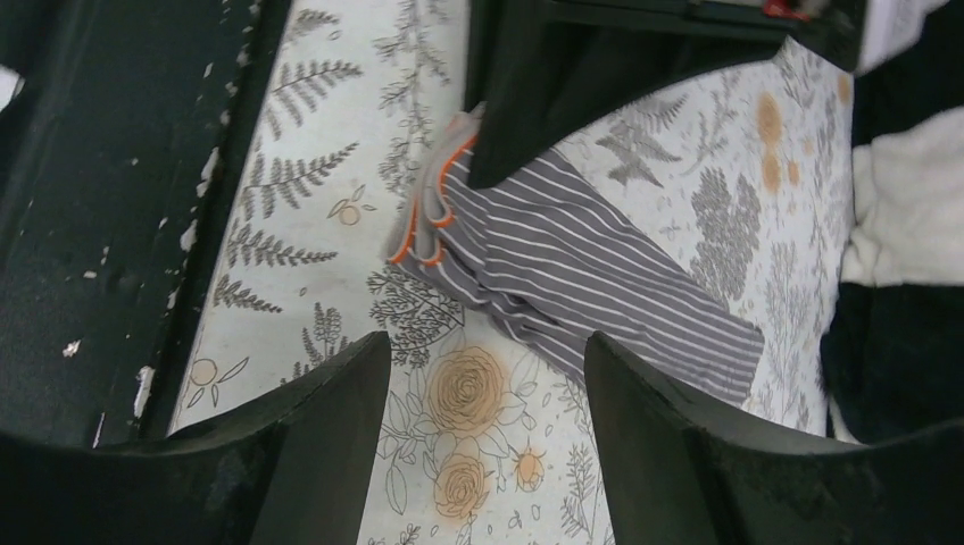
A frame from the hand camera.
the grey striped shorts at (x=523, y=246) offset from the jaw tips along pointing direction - 2.7 in.
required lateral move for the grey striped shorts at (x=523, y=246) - Right.
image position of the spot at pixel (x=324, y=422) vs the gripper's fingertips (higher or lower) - Lower.
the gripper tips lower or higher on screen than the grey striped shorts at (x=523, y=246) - Lower.
